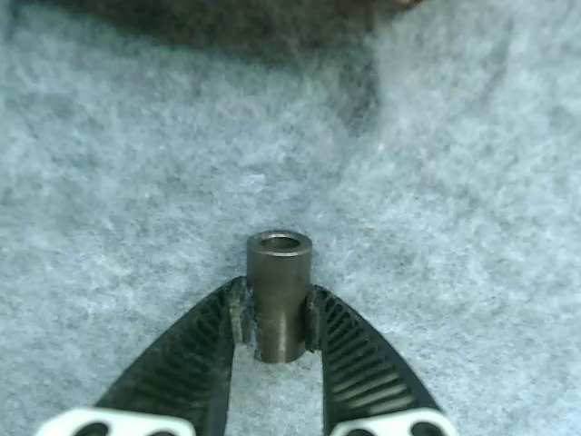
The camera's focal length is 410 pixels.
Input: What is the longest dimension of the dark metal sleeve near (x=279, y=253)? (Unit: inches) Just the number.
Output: 1.4
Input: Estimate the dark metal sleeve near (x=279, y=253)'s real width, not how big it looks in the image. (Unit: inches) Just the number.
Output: 0.6
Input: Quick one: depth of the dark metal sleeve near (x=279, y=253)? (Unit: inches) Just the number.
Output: 4.1
